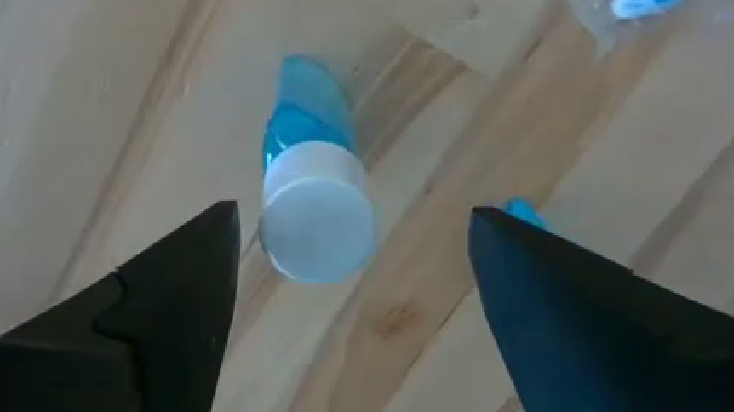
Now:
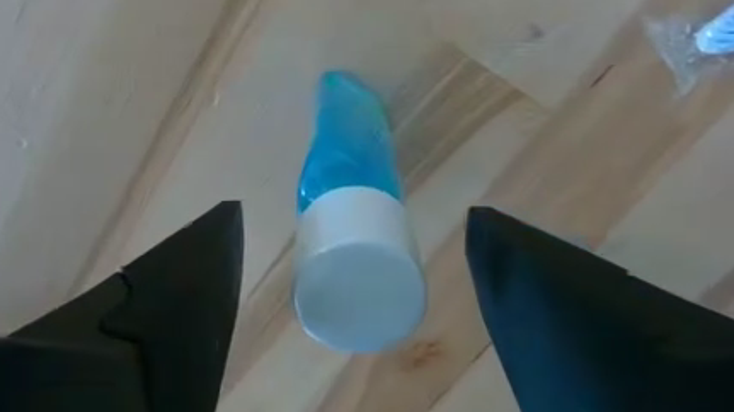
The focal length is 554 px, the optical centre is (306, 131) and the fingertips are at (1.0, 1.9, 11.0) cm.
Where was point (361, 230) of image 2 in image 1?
[318, 172]
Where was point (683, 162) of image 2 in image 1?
[613, 119]
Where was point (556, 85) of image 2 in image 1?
[495, 57]
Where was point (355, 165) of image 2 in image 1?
[314, 127]
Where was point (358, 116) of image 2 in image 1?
[317, 91]
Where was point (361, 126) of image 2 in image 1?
[320, 100]
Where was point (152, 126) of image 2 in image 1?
[128, 121]
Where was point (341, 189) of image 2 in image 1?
[300, 144]
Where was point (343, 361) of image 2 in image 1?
[323, 332]
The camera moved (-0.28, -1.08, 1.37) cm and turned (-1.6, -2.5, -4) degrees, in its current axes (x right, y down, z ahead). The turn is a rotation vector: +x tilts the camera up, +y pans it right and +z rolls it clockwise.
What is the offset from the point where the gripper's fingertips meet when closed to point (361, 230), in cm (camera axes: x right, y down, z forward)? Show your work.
Match in image 1: (318, 172)
Lens distortion: small
With the camera's turn undone = (318, 172) rotated by (1.6, 2.5, 4) degrees = (340, 158)
Shift in y = 158 - 230 = -72 px
Pixels from centre = 158 - 131 = 27 px
Depth = (focal length * move down - pixels from centre * move ahead) / shift = (554 * (-1.08) - 27 * 1.37) / (-72) = (-598.32 - 36.99) / (-72) = -635.31 / (-72) = 8.8 cm
Right of the camera = (x - centre x) * depth / focal length = (361 - 306) * 8.8 / 554 = 0.9 cm
Down from the camera = (y - centre y) * depth / focal length = (230 - 131) * 8.8 / 554 = 1.6 cm
From the fingertips = (right, down, depth) - fingertips = (0.9, 1.6, 8.8) - (1.0, 1.9, 11.0) = (-0.1, -0.3, -2.2) cm
Between the fingers? maybe
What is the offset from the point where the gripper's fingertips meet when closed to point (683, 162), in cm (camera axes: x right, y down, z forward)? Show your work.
Match in image 1: (613, 119)
Lens distortion: small
With the camera's turn undone = (613, 119) rotated by (1.6, 2.5, 4) degrees = (646, 126)
Shift in x = 646 - 683 = -37 px
Pixels from centre = 646 - 306 = 340 px
Depth = (focal length * move right - pixels from centre * move ahead) / shift = (554 * (-0.28) - 340 * 1.37) / (-37) = (-155.12 - 465.8) / (-37) = -620.92 / (-37) = 16.8 cm
Right of the camera ~ 11.6 cm
Down from the camera ~ 1.0 cm
From the fingertips = (right, down, depth) - fingertips = (11.6, 1.0, 16.8) - (1.0, 1.9, 11.0) = (10.6, -0.9, 5.8) cm
Between the fingers? no
